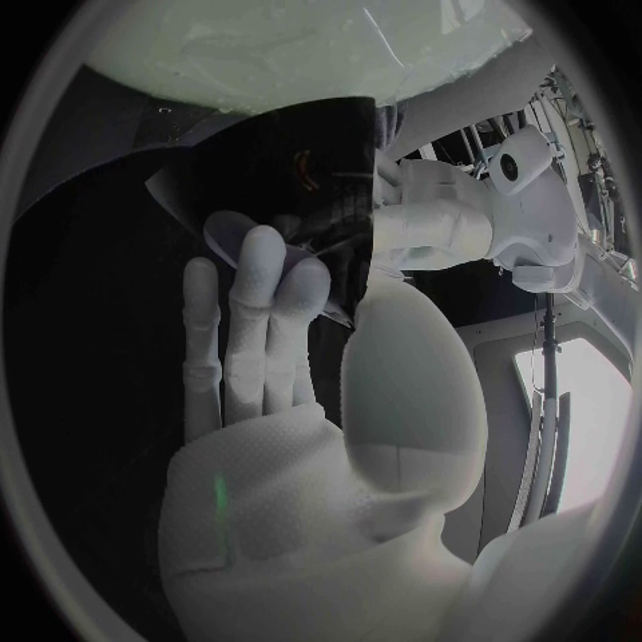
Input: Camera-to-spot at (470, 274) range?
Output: Around 193.3cm.
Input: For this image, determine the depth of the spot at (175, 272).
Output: Around 37.4cm.
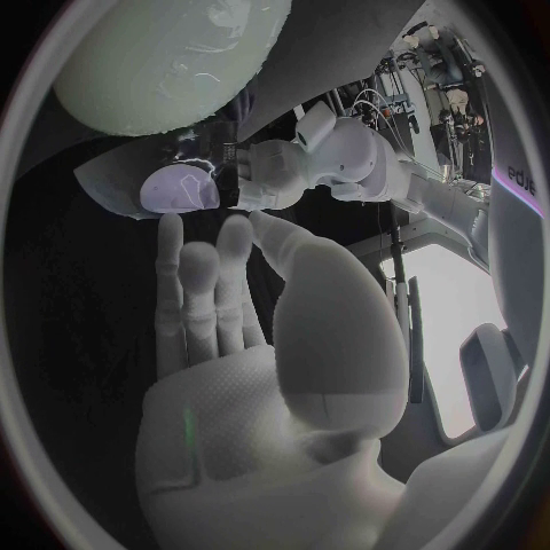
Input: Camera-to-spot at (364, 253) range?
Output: Around 227.6cm.
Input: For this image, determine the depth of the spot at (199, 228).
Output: Around 72.8cm.
